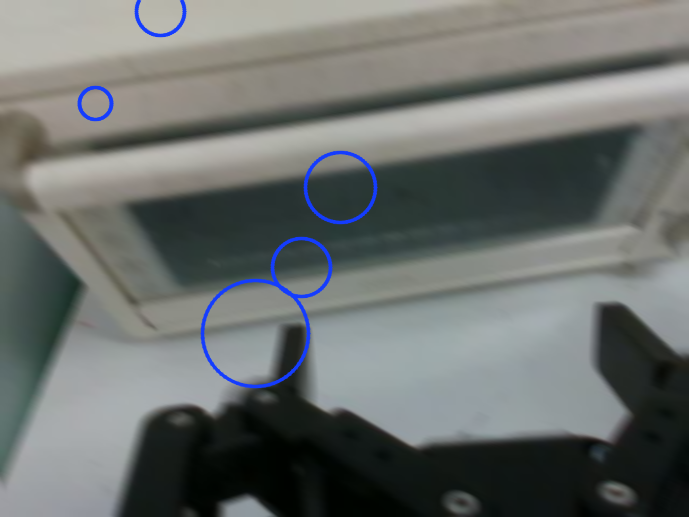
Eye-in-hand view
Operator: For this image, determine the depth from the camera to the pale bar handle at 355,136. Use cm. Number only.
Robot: 29.1
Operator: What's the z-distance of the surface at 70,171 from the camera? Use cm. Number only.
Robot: 28.6
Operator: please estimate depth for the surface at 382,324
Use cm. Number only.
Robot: 55.9
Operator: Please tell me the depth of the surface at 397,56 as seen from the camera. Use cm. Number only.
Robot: 31.2
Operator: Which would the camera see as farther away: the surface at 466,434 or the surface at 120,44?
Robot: surface at 466,434
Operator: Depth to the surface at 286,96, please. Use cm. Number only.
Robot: 32.2
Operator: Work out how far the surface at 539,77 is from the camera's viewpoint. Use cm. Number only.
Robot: 33.7
